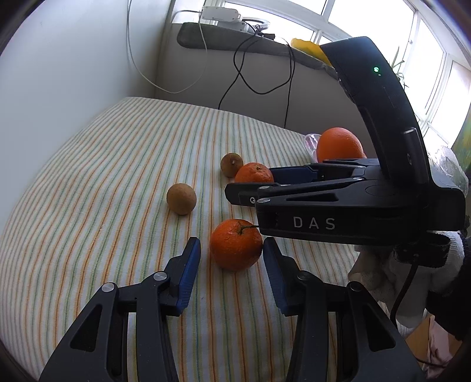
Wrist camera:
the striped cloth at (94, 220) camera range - 12 cm
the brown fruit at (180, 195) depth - 14 cm
